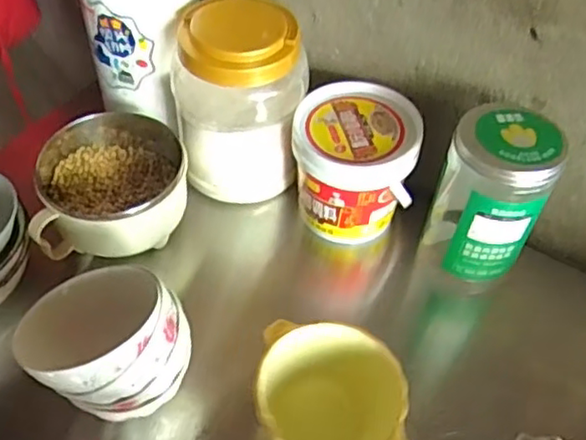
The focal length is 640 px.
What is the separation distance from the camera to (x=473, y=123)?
590 millimetres

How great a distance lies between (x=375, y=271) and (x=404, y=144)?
0.186 m

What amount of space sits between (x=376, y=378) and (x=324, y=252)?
212 mm

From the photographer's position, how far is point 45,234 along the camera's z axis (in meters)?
0.643

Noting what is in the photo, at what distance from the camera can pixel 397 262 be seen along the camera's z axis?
2.501ft

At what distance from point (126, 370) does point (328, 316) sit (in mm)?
364

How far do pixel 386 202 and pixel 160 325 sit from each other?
28.5 centimetres

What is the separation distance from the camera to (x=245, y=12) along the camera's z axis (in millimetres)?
631

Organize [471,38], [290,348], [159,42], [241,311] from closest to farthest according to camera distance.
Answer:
1. [290,348]
2. [471,38]
3. [159,42]
4. [241,311]

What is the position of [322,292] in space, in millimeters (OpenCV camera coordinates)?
(35, 87, 780)

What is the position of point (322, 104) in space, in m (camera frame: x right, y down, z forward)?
(0.031, -0.122, 0.682)

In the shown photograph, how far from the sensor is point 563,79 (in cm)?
59.7

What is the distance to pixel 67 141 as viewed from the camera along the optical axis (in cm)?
69.5

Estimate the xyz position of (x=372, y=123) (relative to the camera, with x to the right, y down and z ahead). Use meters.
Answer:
(0.082, -0.100, 0.668)

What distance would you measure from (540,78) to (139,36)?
40.3 centimetres

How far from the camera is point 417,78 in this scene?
678mm

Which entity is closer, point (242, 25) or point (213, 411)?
point (242, 25)

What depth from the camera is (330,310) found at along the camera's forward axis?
31.24 inches

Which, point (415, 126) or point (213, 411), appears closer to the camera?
point (415, 126)

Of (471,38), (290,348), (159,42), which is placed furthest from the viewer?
(159,42)

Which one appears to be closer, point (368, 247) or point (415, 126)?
point (415, 126)

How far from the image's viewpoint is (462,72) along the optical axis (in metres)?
0.649

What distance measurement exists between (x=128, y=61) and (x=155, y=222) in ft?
0.613
